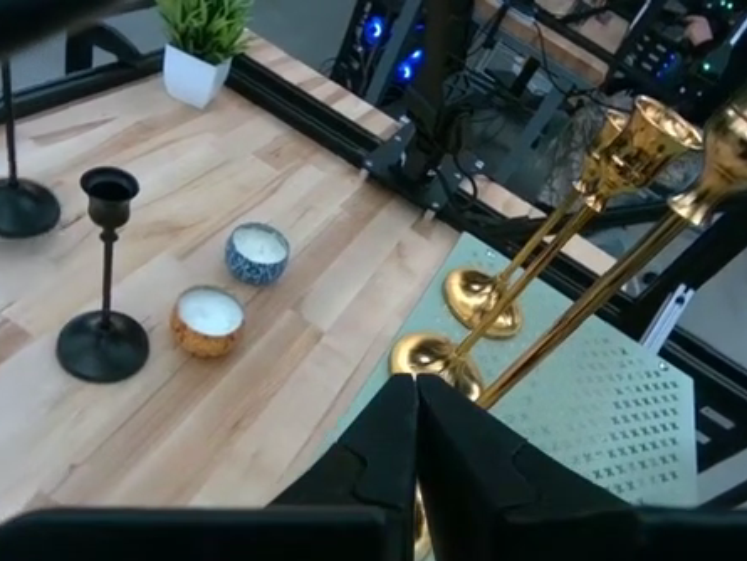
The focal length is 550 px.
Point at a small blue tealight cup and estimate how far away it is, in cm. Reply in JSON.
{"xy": [257, 246], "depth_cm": 56.4}
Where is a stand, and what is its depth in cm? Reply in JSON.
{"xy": [12, 207], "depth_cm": 48.4}
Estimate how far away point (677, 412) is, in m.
0.438
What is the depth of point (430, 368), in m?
0.347
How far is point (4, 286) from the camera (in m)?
0.458
